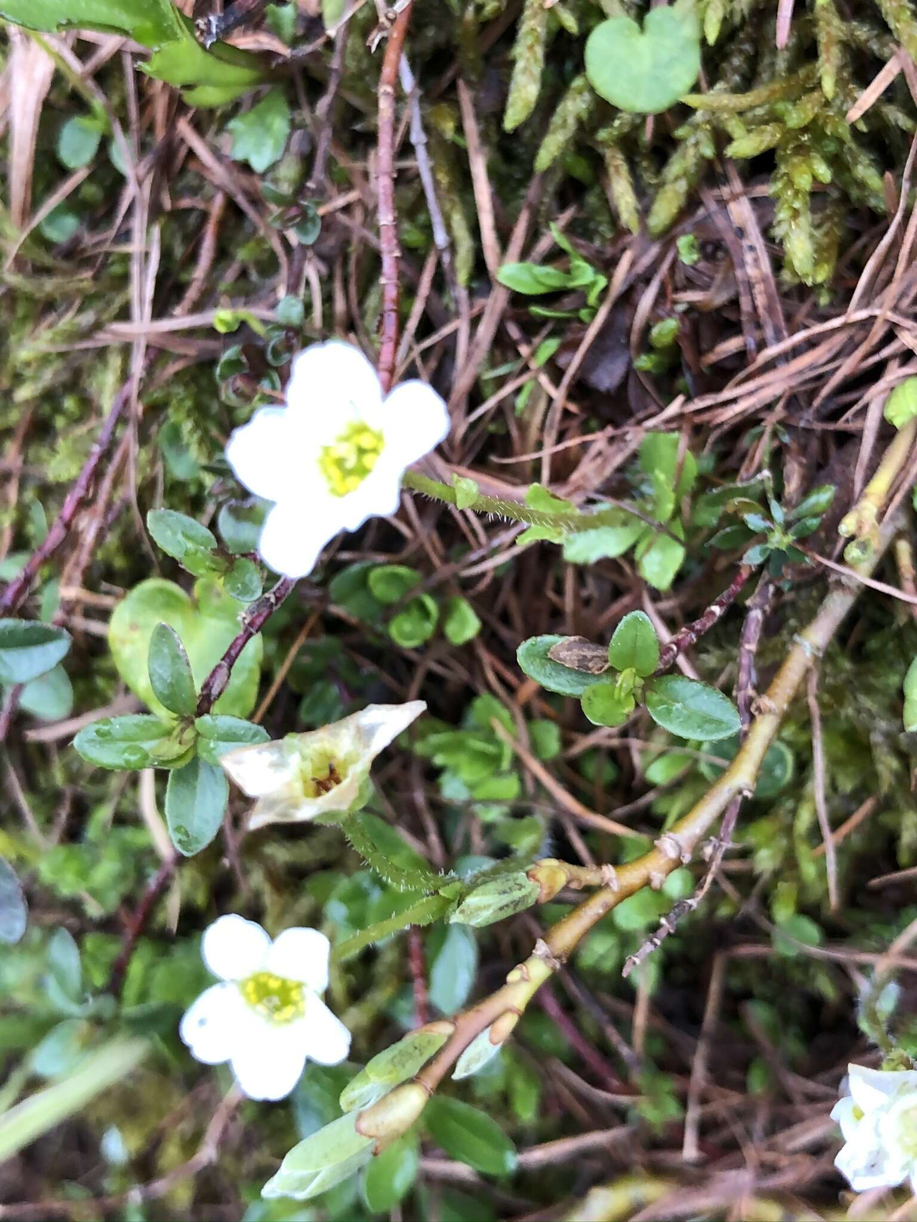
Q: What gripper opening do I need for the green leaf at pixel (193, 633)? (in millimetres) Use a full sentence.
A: The width across the green leaf at pixel (193, 633) works out to 16 millimetres.
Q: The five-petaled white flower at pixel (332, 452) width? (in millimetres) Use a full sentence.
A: A grasp on the five-petaled white flower at pixel (332, 452) requires a jaw opening of about 22 millimetres.
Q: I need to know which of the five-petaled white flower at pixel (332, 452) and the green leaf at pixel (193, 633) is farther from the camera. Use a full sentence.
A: Between the five-petaled white flower at pixel (332, 452) and the green leaf at pixel (193, 633), the one lying at greater depth is the green leaf.
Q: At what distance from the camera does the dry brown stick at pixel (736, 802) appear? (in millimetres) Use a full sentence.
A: Seen from the camera, the dry brown stick at pixel (736, 802) lies at a depth of 126 millimetres.
